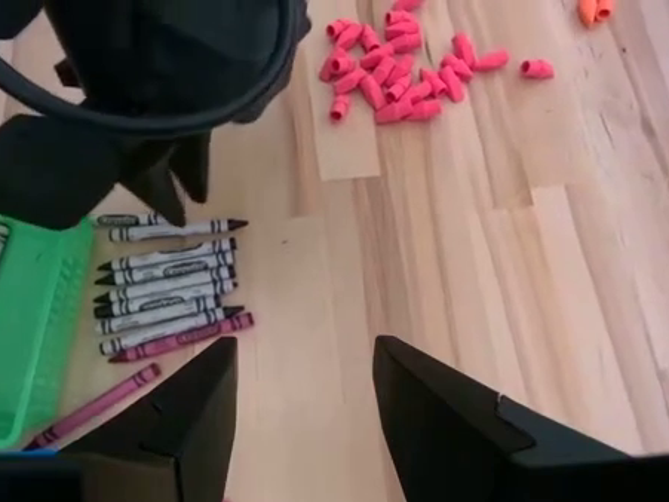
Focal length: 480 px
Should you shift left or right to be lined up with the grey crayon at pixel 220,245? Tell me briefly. Confirmed: left.
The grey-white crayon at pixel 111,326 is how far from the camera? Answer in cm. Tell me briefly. It's roughly 29.8 cm from the lens.
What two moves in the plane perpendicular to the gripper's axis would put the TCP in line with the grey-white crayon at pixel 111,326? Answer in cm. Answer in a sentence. Move the gripper 10.5 cm to the left and 8.1 cm down.
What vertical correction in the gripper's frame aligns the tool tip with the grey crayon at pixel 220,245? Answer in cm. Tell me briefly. Go 3.9 cm down.
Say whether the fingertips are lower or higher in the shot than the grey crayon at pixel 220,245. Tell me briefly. The fingertips are lower in the shot.
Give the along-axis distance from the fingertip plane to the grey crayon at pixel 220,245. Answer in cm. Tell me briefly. Around 20.1 cm forward.
